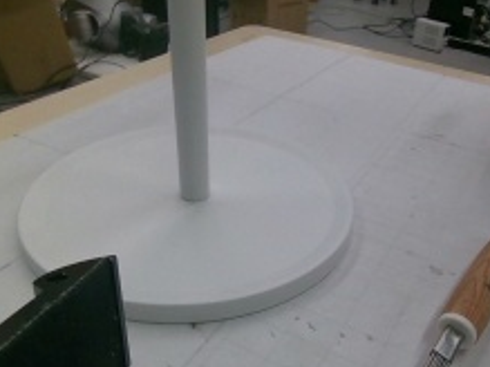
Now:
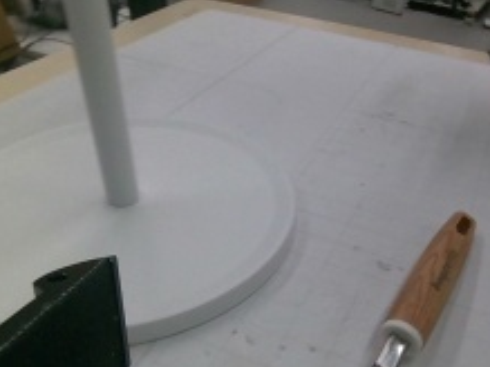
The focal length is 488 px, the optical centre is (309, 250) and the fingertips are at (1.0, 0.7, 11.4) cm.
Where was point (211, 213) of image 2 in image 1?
[274, 213]
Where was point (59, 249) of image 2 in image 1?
[138, 235]
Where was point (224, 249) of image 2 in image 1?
[288, 244]
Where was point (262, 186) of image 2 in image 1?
[321, 192]
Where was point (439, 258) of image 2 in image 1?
out of view
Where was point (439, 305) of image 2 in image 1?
out of view
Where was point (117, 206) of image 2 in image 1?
[189, 201]
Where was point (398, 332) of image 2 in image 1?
[454, 324]
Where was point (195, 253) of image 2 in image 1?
[261, 246]
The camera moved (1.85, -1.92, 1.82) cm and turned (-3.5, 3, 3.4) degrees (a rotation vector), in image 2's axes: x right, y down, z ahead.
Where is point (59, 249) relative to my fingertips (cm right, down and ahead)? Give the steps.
In image 1: (138, 235)
Lens distortion: small
Corrected for the turn = (138, 235) rotated by (3.5, -3, -3.4) degrees = (107, 216)
Shift in x = 107 - 59 = 48 px
Pixels from centre = 107 - 309 = -202 px
Depth = (focal length * move right - pixels from centre * move ahead) / shift = (488 * 1.85 - (-202) * 1.82) / 48 = (902.8 - (-367.64)) / 48 = 1270.44 / 48 = 26.5 cm
Right of the camera = (x - centre x) * depth / focal length = (59 - 309) * 26.5 / 488 = -13.6 cm
Down from the camera = (y - centre y) * depth / focal length = (249 - 250) * 26.5 / 488 = -0.1 cm
Offset = (right, down, depth) - fingertips = (-13.6, -0.1, 26.5) - (1.0, 0.7, 11.4) = (-14.6, -0.8, 15.1) cm
If I closed now, would that point be between the fingertips? no
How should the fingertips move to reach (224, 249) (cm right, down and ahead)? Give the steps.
In image 1: (288, 244)
Lens distortion: small
Corrected for the turn = (288, 244) rotated by (3.5, -3, -3.4) degrees = (261, 216)
Shift in x = 261 - 224 = 37 px
Pixels from centre = 261 - 309 = -48 px
Depth = (focal length * move right - pixels from centre * move ahead) / shift = (488 * 1.85 - (-48) * 1.82) / 37 = (902.8 - (-87.36)) / 37 = 990.16 / 37 = 26.8 cm
Right of the camera = (x - centre x) * depth / focal length = (224 - 309) * 26.8 / 488 = -4.7 cm
Down from the camera = (y - centre y) * depth / focal length = (249 - 250) * 26.8 / 488 = -0.1 cm
Offset = (right, down, depth) - fingertips = (-4.7, -0.1, 26.8) - (1.0, 0.7, 11.4) = (-5.7, -0.8, 15.4) cm
If I closed now, would that point be between the fingertips? no
